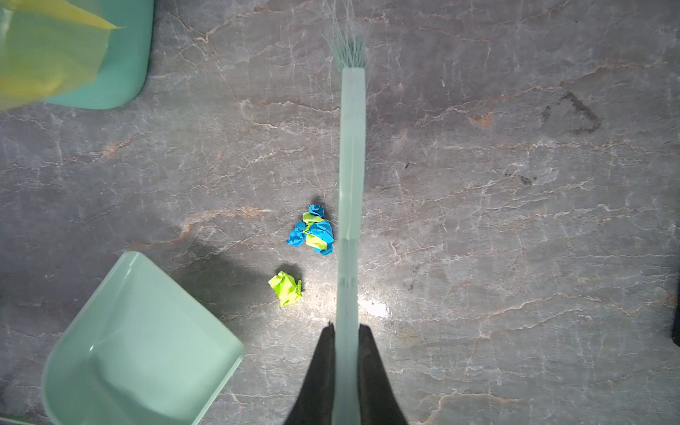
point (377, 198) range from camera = 23.5 cm.
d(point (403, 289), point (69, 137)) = 39.0 cm.
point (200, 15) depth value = 23.1 cm.
